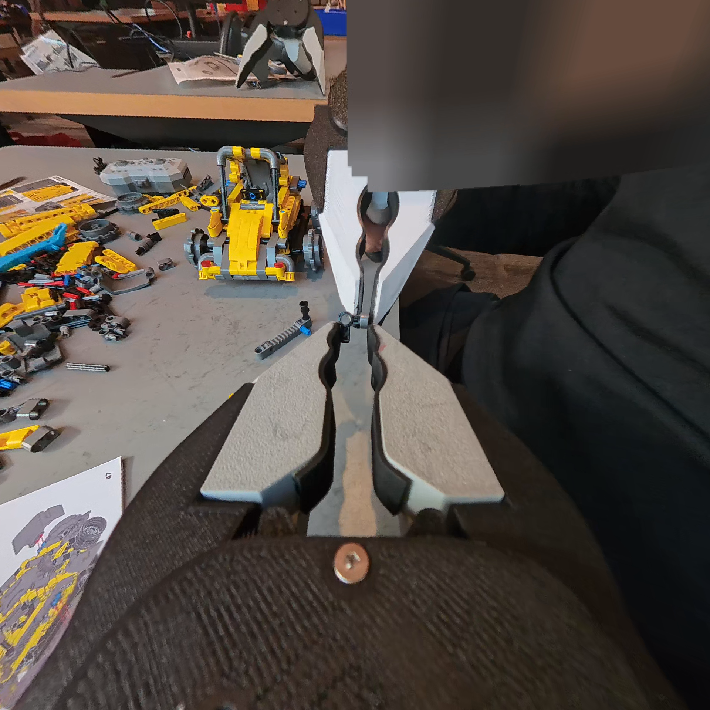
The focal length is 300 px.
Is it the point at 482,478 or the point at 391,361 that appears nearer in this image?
the point at 482,478

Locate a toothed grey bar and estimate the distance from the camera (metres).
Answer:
(282, 340), 0.236 metres

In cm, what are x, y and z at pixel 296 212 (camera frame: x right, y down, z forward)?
(-6.2, -15.1, 31.4)

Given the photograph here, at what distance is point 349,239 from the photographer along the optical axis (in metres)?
0.158

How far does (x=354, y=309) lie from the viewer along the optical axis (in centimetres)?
15.5

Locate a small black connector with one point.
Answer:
(344, 321)

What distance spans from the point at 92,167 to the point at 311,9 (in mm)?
448

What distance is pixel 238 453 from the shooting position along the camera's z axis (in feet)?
0.239

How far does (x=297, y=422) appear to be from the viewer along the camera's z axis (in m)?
0.082

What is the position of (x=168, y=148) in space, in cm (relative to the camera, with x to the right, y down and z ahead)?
(-38.0, -42.0, 60.5)

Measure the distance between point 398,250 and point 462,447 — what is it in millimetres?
112

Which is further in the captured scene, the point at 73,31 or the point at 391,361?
the point at 73,31

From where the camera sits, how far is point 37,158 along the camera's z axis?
533 mm

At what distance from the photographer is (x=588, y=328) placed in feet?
0.582

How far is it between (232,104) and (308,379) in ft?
2.026

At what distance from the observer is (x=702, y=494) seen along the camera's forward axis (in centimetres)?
12.7

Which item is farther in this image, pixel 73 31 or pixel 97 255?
pixel 73 31

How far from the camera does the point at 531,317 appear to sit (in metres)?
0.211

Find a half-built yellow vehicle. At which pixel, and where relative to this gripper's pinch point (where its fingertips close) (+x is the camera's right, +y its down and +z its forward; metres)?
(249,226), offset (-0.095, -0.101, 0.116)

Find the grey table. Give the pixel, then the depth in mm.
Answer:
(184, 384), 215 mm

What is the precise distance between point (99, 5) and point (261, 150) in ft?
17.124
